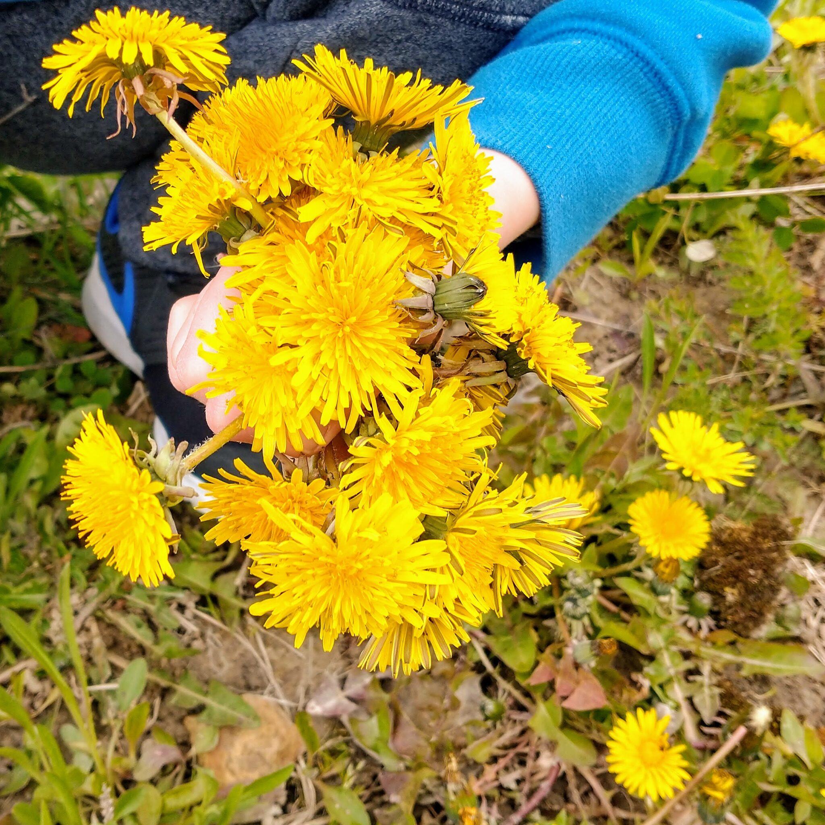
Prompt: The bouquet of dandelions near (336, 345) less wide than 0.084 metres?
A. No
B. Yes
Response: A

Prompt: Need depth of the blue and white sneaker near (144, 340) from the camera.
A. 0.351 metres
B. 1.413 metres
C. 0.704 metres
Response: A

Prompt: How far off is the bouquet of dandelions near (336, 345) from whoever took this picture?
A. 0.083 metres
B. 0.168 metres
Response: B

